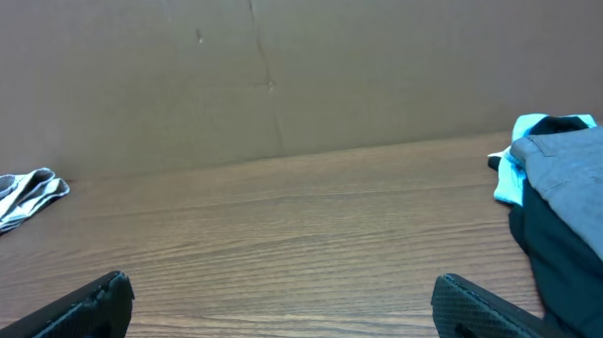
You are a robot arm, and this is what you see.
Relative to my fingertips, how far to the side is the grey cloth seen at 559,158? Reply in plain English.
The left/right displacement of the grey cloth seen at 559,158 relative to the tool tip is 32.1 cm to the right.
What is the separation between the fingertips and the fabric seen at 566,263? Reply in plain English.
The straight-line distance between the gripper tips and the fabric seen at 566,263 is 30.0 cm.
